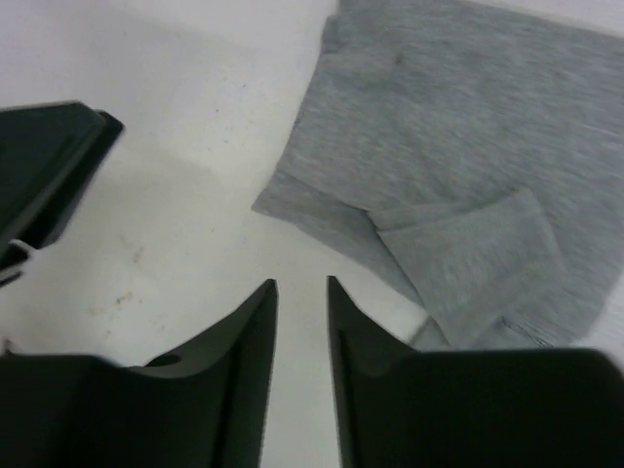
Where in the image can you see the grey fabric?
[458, 146]
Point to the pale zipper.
not in frame
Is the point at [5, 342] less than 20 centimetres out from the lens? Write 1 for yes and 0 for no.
0
